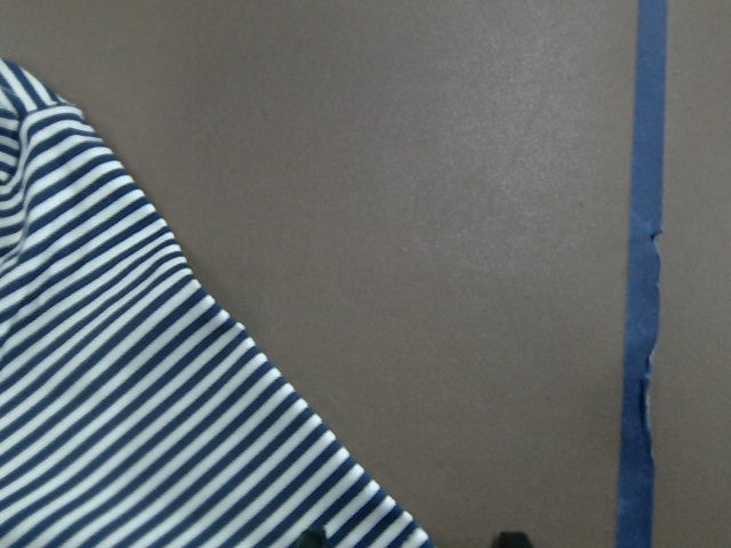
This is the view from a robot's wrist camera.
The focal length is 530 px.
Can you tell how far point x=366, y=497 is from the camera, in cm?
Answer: The depth is 15.2 cm.
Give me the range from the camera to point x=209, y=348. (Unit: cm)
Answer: 15.9 cm, roughly.
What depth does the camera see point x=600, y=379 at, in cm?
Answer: It's roughly 15.8 cm from the lens.
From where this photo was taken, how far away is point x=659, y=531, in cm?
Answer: About 14.9 cm from the camera.
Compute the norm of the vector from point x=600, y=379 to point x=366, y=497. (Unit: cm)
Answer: About 7.8 cm.
